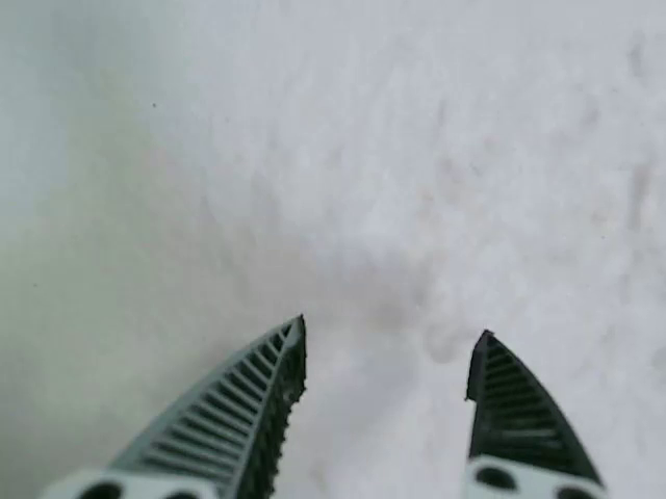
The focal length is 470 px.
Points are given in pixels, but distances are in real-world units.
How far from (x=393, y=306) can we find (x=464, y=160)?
1.87 inches

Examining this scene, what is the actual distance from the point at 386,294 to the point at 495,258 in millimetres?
33

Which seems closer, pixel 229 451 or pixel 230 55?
pixel 229 451

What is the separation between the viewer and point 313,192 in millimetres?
144

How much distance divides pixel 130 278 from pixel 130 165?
36mm

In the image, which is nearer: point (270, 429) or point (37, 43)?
point (270, 429)

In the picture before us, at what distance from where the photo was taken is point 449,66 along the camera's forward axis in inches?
5.44

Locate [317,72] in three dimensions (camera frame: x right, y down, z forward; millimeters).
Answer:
(-1, -52, 143)

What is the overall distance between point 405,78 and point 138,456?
117 millimetres

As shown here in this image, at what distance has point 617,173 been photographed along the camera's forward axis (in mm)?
133

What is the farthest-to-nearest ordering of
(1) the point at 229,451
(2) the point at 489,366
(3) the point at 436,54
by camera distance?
(3) the point at 436,54 → (2) the point at 489,366 → (1) the point at 229,451

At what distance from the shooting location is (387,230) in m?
0.141

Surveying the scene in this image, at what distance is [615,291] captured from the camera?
13.2cm

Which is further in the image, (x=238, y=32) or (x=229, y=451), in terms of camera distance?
(x=238, y=32)

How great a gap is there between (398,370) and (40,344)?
0.377 ft

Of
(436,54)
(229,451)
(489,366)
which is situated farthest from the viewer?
(436,54)

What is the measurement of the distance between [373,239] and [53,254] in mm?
102

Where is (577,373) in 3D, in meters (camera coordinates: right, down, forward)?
(0.072, 0.037, 0.135)

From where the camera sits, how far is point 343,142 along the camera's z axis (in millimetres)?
142

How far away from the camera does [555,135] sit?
135 mm

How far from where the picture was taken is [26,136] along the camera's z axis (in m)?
0.153

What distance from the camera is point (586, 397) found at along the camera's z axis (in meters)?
0.135

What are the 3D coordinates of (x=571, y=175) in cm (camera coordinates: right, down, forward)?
(7.1, -1.9, 13.5)
